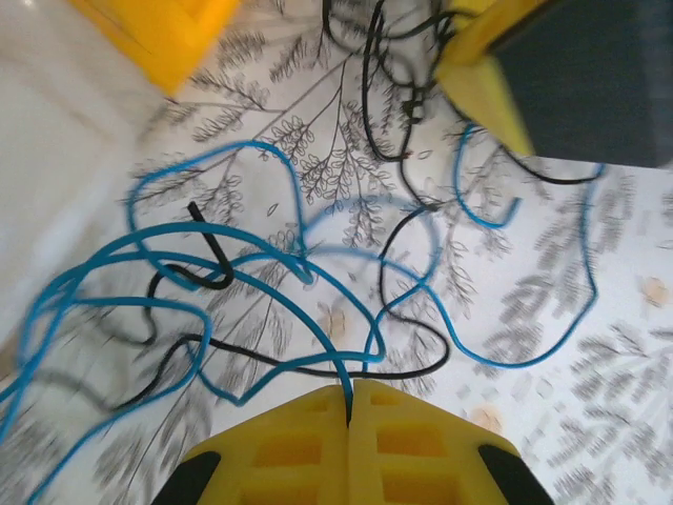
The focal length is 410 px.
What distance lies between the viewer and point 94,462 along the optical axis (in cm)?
12.3

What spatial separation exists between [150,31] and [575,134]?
103 millimetres

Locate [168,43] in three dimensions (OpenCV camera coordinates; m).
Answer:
(-0.036, -0.044, 0.085)

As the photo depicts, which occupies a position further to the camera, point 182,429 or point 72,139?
point 182,429

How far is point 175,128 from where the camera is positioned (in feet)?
0.408

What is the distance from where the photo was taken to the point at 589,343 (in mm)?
172

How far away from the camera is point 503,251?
158 millimetres

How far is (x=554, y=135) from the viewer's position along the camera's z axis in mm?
108

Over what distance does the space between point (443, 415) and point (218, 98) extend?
0.361 feet

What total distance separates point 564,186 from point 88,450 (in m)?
0.192

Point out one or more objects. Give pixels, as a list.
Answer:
- blue cable (211, 258)
- black cable (274, 361)

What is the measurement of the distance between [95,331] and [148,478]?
0.049 meters

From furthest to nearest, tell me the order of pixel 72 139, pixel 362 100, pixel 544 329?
pixel 544 329 → pixel 362 100 → pixel 72 139

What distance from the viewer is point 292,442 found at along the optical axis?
73 mm

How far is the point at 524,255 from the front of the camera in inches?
6.34

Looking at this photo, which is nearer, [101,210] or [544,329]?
[101,210]

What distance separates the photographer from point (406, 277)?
0.485ft

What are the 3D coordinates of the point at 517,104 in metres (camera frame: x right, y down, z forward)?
(0.046, -0.038, 0.104)
